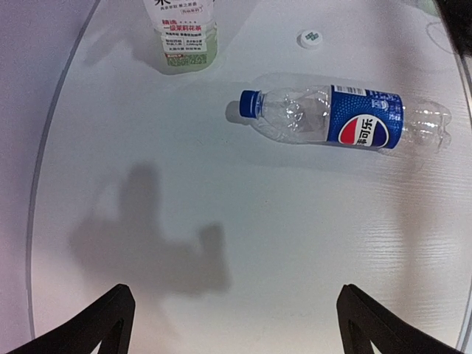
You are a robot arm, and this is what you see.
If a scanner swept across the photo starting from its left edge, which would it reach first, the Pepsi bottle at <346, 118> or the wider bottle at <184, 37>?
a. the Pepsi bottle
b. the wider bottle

b. the wider bottle

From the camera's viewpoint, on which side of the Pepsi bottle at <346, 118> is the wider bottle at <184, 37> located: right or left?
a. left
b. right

a. left

